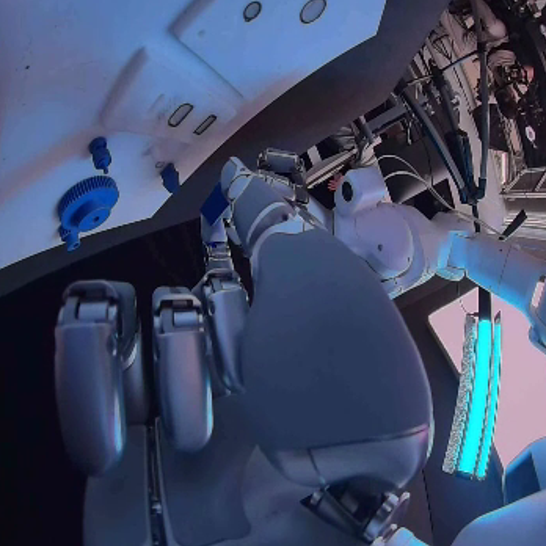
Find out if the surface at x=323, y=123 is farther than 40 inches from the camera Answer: No.
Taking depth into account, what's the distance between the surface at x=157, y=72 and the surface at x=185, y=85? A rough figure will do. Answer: 1 inch.
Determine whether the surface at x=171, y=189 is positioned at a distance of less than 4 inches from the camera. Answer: No.
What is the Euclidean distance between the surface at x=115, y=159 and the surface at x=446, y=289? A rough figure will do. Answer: 124 inches.
